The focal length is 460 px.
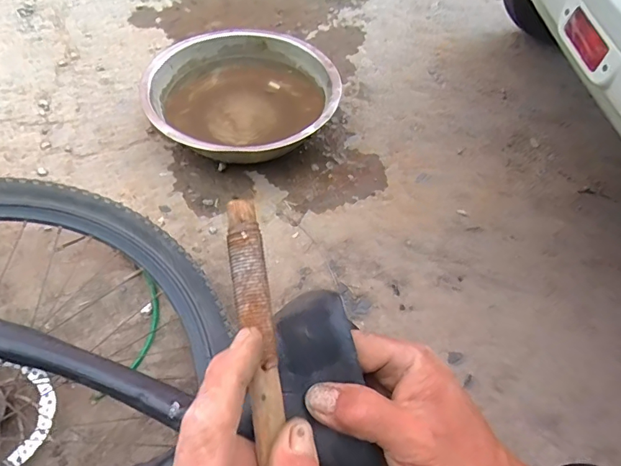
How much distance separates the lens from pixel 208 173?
910 millimetres

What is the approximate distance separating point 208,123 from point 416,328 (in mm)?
572

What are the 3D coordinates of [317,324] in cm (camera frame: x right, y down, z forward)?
(0.4, 5.1, 25.8)

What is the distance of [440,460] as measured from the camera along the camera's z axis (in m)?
0.223

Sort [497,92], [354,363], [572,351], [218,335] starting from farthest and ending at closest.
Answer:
1. [497,92]
2. [572,351]
3. [218,335]
4. [354,363]

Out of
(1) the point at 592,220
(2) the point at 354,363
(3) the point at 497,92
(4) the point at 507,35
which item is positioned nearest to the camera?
(2) the point at 354,363

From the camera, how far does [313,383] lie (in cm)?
25.4

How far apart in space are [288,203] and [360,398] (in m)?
0.660

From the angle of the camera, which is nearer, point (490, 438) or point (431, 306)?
point (490, 438)

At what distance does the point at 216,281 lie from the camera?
2.560 feet

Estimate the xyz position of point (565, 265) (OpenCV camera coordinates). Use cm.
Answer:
(46.0, 5.9, 83.0)

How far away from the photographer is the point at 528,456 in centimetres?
64.9

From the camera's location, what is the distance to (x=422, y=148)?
0.971 meters

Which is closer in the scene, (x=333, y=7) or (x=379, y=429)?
(x=379, y=429)

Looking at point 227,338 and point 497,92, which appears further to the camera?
point 497,92

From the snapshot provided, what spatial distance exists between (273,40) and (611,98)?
682 millimetres

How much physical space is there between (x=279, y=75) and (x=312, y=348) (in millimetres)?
884

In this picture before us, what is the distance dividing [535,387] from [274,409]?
2.091 feet

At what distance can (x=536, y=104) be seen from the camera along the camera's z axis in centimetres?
102.9

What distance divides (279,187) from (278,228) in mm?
94

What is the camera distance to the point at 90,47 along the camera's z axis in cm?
112.8

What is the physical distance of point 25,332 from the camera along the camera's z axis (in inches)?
22.87

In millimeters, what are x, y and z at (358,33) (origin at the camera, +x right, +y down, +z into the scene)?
(124, -521, 1201)
